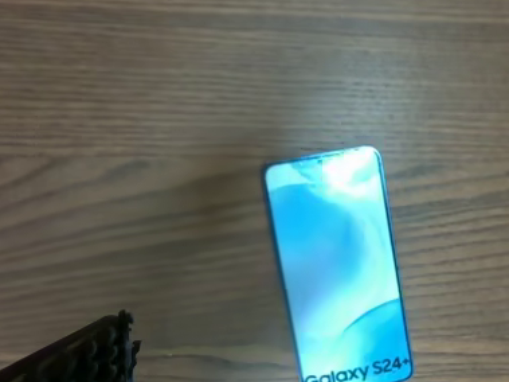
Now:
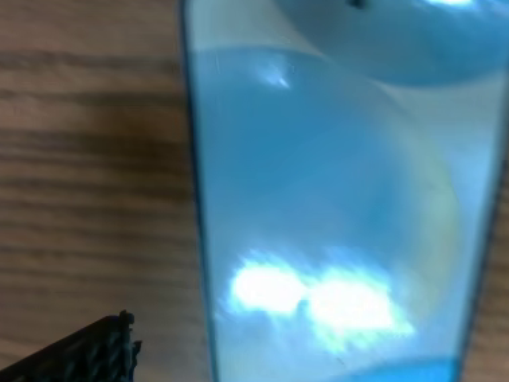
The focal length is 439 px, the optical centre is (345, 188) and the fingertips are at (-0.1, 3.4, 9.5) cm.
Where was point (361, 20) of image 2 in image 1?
[323, 168]
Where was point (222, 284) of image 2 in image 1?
[294, 298]
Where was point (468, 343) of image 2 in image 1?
[403, 295]
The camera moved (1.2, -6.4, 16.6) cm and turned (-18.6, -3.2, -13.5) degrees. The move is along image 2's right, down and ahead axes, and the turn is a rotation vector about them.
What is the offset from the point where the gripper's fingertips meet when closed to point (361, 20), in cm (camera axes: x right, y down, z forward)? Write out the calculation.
In image 1: (323, 168)
Lens distortion: small
Without the rotation = (323, 168) rotated by (18.6, 3.2, 13.5) degrees = (370, 17)
Disparity in x = 370 - 361 = 9 px, too small to triangulate
Depth by eye ~ 10.0 cm
Right of the camera = (x - centre x) * depth / focal length = (361 - 345) * 10.0 / 439 = 0.4 cm
Down from the camera = (y - centre y) * depth / focal length = (20 - 188) * 10.0 / 439 = -3.8 cm
From the fingertips = (right, down, depth) - fingertips = (0.4, -3.8, 10.0) - (-0.1, 3.4, 9.5) = (0.5, -7.2, 0.5) cm
Between the fingers? no
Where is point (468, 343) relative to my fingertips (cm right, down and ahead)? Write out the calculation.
In image 1: (403, 295)
Lens distortion: small
Without the rotation = (403, 295) rotated by (18.6, 3.2, 13.5) degrees = (417, 165)
Disparity in y = 165 - 343 = -178 px
Pixels from centre = 165 - 188 = -23 px
Depth = (focal length * move down - pixels from centre * move ahead) / disparity = (439 * (-6.4) - (-23) * 16.6) / (-178) = (-2809.6 - (-381.8)) / (-178) = -2427.8 / (-178) = 13.6 cm
Right of the camera = (x - centre x) * depth / focal length = (468 - 345) * 13.6 / 439 = 3.8 cm
Down from the camera = (y - centre y) * depth / focal length = (343 - 188) * 13.6 / 439 = 4.8 cm
From the fingertips = (right, down, depth) - fingertips = (3.8, 4.8, 13.6) - (-0.1, 3.4, 9.5) = (3.9, 1.4, 4.1) cm
Between the fingers? no
